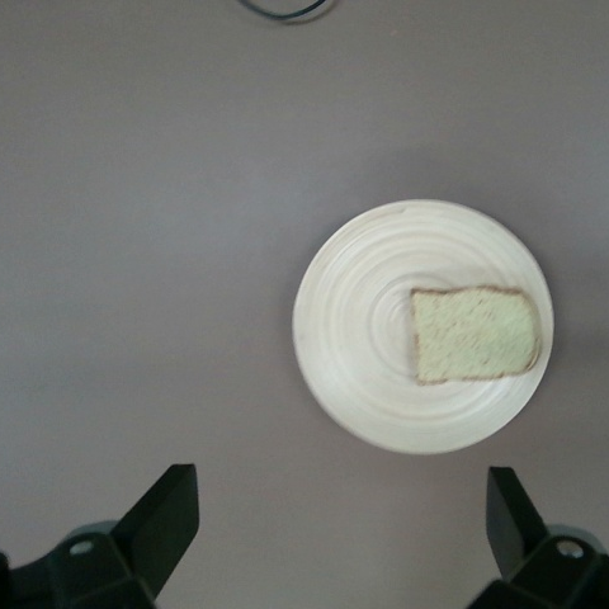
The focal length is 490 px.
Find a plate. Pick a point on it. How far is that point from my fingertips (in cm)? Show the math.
Where the fingertips would meet: at (342, 496), depth ≈ 16.4 cm
Plate: at (353, 339), depth ≈ 61.2 cm
Ahead = object depth - fingertip depth = 61.2 - 16.4 = 44.8 cm
Right of the fingertips ≈ -1.4 cm
Down from the fingertips ≈ -2.6 cm
Total distance = sqrt(ahead^2 + right^2 + down^2) = sqrt(44.8^2 + (-1.4)^2 + (-2.6)^2) = 44.9 cm
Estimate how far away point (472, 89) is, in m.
0.567
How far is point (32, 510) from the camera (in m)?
0.717
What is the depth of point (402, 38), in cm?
56.6
